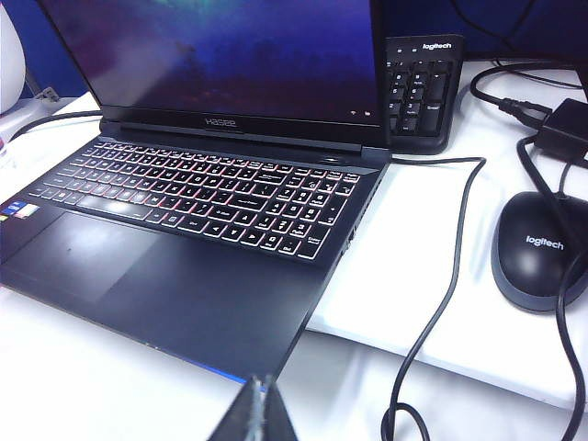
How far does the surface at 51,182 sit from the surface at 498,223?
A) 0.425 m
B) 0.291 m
A
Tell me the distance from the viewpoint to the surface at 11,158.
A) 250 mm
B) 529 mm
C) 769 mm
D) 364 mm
B
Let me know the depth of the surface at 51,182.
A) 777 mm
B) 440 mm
B
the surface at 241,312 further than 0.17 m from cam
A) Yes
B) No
A
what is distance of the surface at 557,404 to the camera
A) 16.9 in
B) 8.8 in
B
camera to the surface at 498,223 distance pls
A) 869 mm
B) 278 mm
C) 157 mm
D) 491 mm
B
